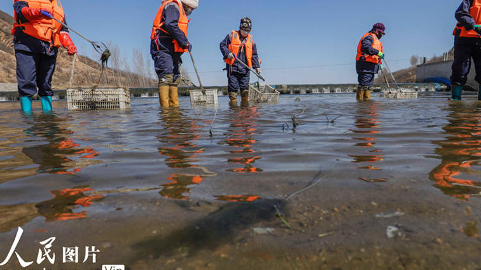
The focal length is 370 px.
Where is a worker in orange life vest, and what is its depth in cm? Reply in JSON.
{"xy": [38, 36], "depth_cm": 348.5}
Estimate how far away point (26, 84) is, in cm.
355.0
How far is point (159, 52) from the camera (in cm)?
405.7
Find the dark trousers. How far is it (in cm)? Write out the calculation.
Location: (34, 73)
Edge pixels: (30, 51), (39, 95)
Apparent size = sqrt((39 - 30)**2 + (95 - 51)**2) = 45 px
Actual size ~ 43.9 cm
Distance from the camera = focal length * actual size / apparent size = 370 * 43.9 / 45 = 361.0 cm
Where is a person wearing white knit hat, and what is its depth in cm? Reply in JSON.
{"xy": [475, 30], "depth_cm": 375.8}
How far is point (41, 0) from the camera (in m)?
3.475
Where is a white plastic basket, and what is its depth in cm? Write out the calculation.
Location: (98, 98)
Edge pixels: (66, 98), (128, 98)
Apparent size = 128 - 66 = 62 px
Actual size ~ 70.9 cm
Distance from the camera = focal length * actual size / apparent size = 370 * 70.9 / 62 = 423.1 cm
